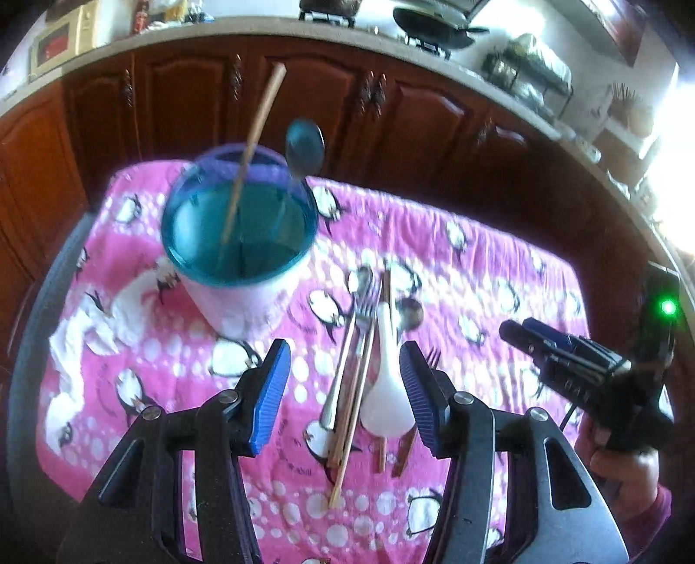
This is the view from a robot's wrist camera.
Q: Tell me how far into the scene the pink penguin cloth seen at (478,269) sits, measured from the camera. Report lengths in cm. No need to be exact.
A: Roughly 37 cm.
Q: How much distance separates the camera from the metal spoon seen at (305,148), in cm? No need to be exact.
A: Around 17 cm.
Q: Which one is more distant from the lens: the point at (342,445) or the point at (479,319)?
A: The point at (479,319) is further.
